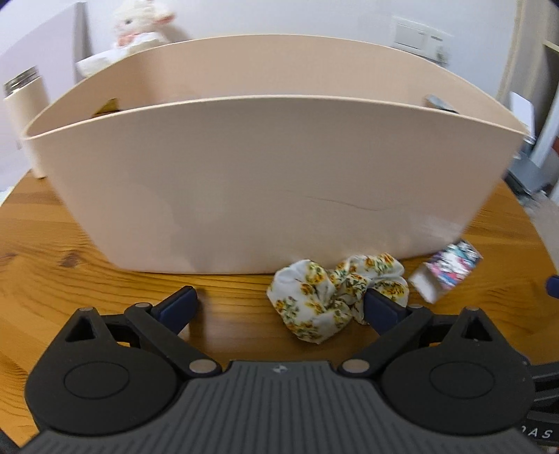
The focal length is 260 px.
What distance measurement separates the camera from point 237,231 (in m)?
0.118

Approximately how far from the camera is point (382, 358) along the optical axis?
0.205 feet

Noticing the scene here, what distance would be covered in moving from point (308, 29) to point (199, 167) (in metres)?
0.579

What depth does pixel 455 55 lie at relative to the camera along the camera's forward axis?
1.489 feet

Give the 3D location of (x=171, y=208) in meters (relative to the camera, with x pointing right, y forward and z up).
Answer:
(-0.046, 0.103, 0.008)

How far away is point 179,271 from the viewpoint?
151mm

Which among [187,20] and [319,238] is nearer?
[319,238]

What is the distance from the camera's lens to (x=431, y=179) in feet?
0.333

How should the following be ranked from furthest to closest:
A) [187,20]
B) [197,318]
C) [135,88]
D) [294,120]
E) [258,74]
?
[187,20], [258,74], [135,88], [197,318], [294,120]

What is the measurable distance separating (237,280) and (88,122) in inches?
4.94

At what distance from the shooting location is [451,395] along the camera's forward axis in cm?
4.1

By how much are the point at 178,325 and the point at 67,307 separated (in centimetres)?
11.1

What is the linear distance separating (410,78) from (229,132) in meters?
0.240

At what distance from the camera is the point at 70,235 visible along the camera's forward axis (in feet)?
0.598

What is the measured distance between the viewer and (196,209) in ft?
0.344

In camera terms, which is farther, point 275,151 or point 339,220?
point 339,220

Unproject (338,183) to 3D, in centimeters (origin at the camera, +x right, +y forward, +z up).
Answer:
(2.2, 9.9, 1.7)
